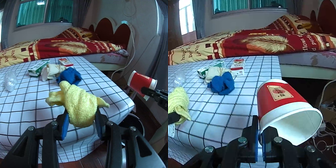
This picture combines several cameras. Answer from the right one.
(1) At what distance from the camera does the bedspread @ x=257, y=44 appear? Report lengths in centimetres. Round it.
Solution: I'd say 64 cm.
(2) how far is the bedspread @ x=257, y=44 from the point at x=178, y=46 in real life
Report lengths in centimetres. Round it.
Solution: approx 278 cm
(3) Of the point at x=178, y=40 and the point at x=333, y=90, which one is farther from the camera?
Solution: The point at x=178, y=40 is farther.
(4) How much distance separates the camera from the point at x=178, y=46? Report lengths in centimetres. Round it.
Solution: Its depth is about 231 cm.
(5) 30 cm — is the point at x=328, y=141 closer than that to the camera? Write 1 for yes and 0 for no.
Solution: 0
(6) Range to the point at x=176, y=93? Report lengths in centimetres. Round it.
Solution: Close to 18 cm.
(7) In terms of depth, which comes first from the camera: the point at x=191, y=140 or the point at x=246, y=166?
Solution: I'd say the point at x=191, y=140.
